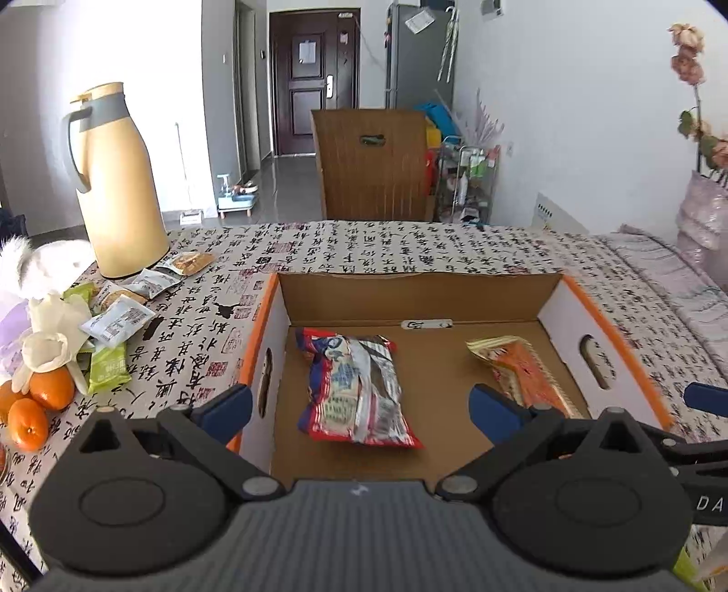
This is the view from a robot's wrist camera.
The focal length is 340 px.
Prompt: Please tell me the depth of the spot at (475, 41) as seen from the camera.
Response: 1.837 metres

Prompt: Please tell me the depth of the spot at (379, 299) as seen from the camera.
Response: 0.358 metres

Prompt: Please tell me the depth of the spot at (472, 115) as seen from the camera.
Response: 2.123 metres

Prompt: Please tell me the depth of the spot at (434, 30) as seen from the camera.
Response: 2.126 metres

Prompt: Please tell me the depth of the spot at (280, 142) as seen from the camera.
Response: 4.211 metres

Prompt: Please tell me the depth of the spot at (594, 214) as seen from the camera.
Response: 1.031 metres

